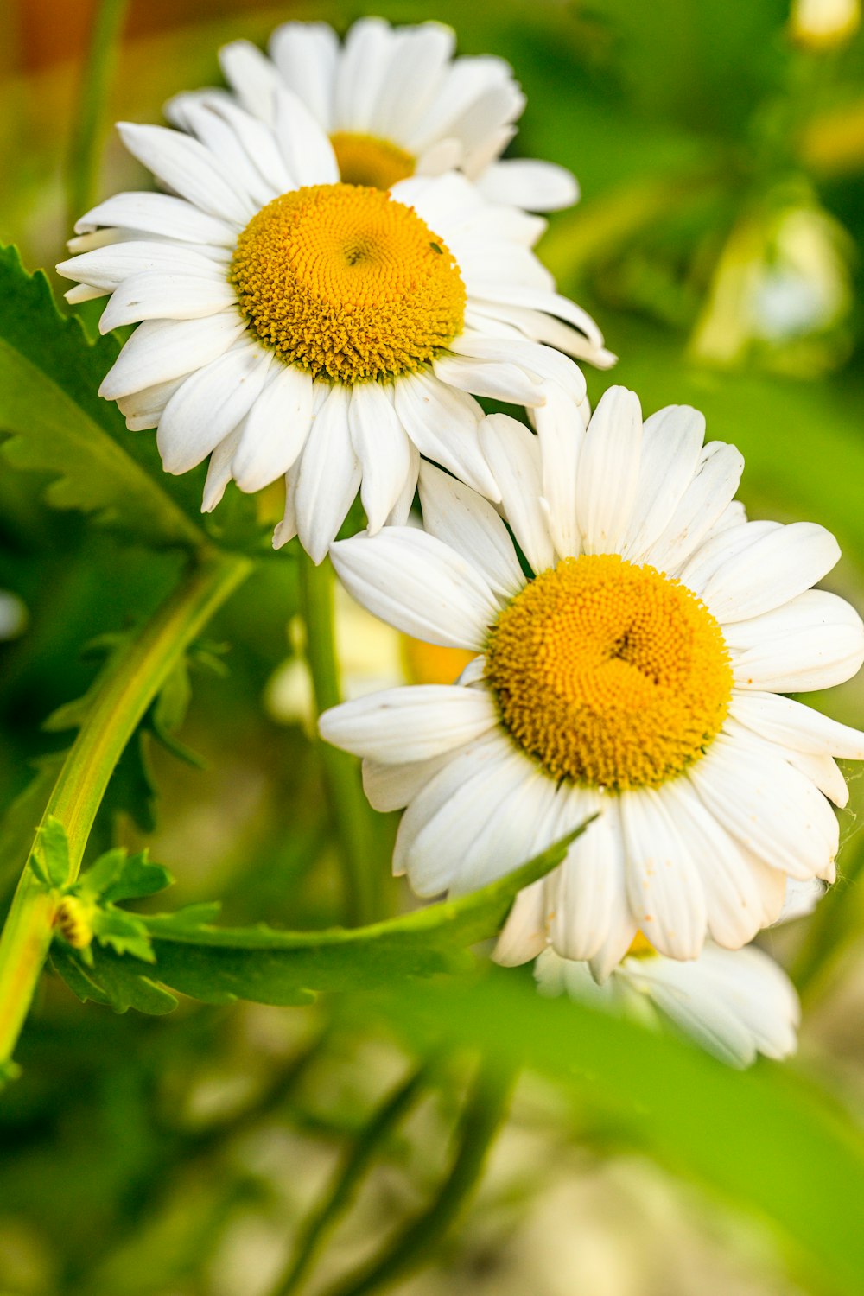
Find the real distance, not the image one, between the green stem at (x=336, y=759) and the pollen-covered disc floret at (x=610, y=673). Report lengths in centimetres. Estimated: 4.1 cm.
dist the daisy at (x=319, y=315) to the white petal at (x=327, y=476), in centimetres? Roughly 1.5 cm.
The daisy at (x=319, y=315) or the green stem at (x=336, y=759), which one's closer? Pretty sure it's the daisy.
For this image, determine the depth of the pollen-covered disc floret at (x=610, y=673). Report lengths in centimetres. 15.0 cm from the camera.
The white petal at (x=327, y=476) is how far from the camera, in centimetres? Roughly 14.9 cm.
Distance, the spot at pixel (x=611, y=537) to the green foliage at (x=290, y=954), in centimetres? Around 4.4 cm.
